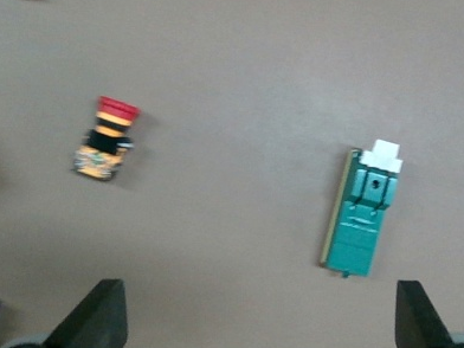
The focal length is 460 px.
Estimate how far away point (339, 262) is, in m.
0.450
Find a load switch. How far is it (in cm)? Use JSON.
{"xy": [363, 211], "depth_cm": 45.4}
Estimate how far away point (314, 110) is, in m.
0.485
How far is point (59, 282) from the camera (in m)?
0.437
